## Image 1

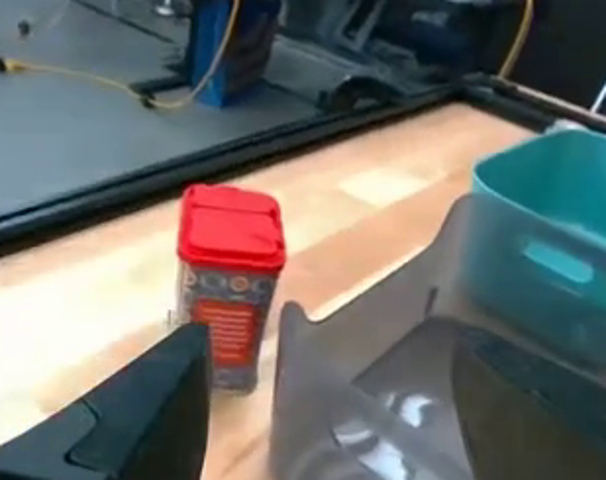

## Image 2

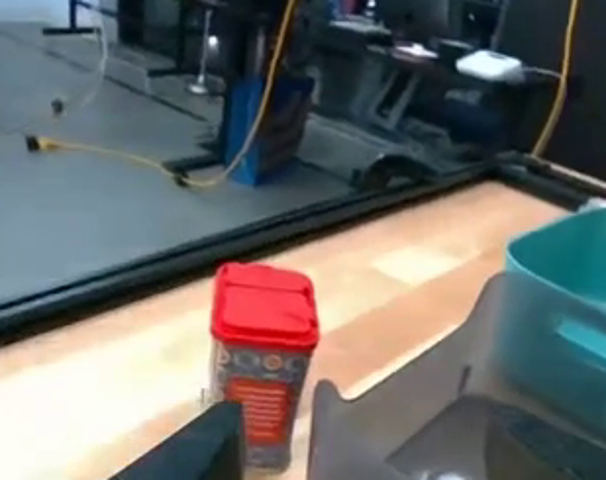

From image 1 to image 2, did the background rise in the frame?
No.
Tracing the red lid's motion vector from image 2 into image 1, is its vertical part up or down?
Up.
